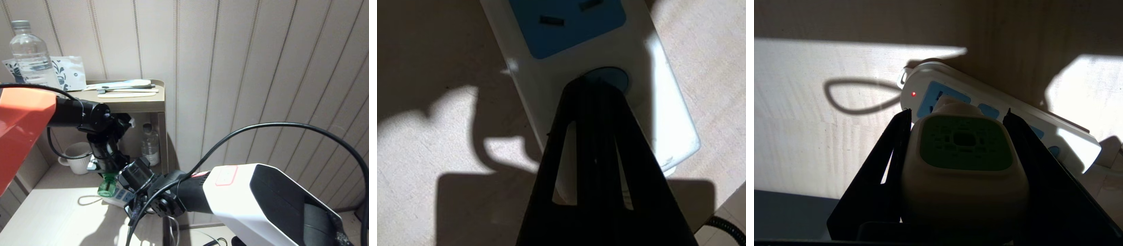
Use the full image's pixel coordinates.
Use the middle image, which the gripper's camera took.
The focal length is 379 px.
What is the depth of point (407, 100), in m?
0.168
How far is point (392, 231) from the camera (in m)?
0.170
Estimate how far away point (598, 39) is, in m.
0.124
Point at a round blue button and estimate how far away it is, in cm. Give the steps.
Location: (613, 76)
Endpoints: (592, 70), (628, 84)
Size in the image = √((628 - 592)² + (84 - 70)²) = 39 px
True size ≈ 1.3 cm
Distance from the camera = focal length × true size / size in the image = 379 × 1.3 / 39 = 12.6 cm
